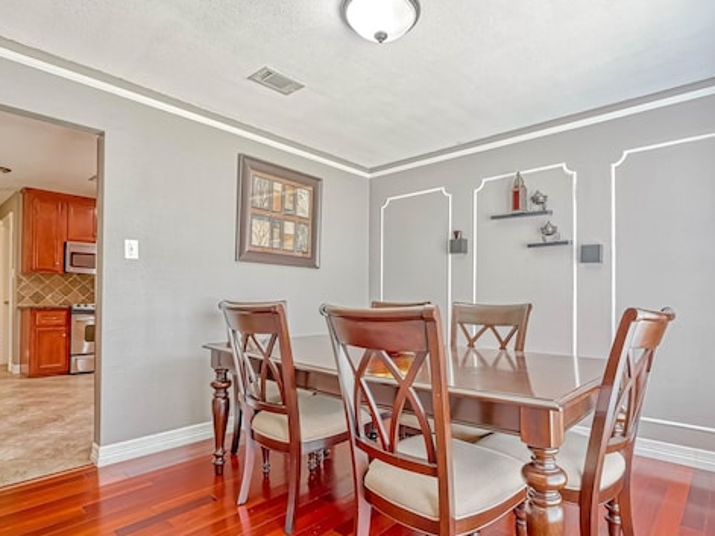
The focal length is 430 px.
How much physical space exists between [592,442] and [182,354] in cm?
252

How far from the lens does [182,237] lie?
116 inches

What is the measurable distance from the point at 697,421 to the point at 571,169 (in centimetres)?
176

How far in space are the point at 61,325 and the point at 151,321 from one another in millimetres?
3628

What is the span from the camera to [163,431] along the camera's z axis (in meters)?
2.76

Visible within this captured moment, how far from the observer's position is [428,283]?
3.77 meters

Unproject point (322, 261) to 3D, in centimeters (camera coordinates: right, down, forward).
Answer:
(-30, -5, 388)

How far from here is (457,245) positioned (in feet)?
11.7

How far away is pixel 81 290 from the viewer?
5.95 metres

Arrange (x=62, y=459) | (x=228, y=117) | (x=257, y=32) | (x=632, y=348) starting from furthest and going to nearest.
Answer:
(x=228, y=117)
(x=62, y=459)
(x=257, y=32)
(x=632, y=348)

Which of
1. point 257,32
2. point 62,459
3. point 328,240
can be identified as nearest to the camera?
point 257,32

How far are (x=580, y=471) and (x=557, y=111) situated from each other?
2.44 metres

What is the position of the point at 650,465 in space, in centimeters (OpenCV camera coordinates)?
(172, 116, 236)

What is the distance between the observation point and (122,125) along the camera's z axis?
2687mm

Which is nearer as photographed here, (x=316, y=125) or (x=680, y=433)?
(x=680, y=433)

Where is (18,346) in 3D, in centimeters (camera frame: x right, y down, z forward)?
(-414, 98, 543)

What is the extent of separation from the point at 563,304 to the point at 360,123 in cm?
198

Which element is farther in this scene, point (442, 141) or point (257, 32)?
point (442, 141)

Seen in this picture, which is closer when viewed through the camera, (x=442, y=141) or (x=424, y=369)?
(x=424, y=369)

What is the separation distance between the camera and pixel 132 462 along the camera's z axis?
252 cm

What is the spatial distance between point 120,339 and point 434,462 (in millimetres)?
2184

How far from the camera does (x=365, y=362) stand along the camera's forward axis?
126 cm

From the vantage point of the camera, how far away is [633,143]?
8.83 ft
